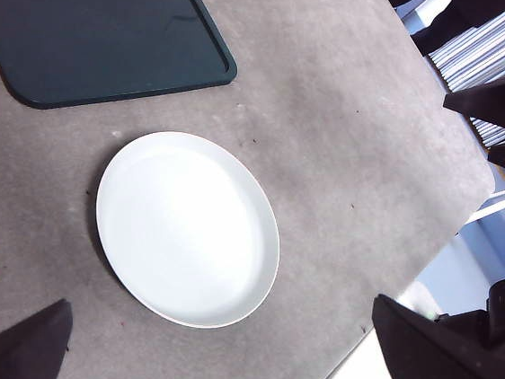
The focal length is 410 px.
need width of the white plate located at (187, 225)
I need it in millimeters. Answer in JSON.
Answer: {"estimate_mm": 186}
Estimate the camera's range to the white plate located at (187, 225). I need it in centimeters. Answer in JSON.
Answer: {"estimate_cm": 37.9}
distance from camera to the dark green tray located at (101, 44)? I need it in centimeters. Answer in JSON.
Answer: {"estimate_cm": 40.3}
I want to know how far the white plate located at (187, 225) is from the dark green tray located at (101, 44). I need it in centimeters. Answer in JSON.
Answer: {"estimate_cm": 20.0}
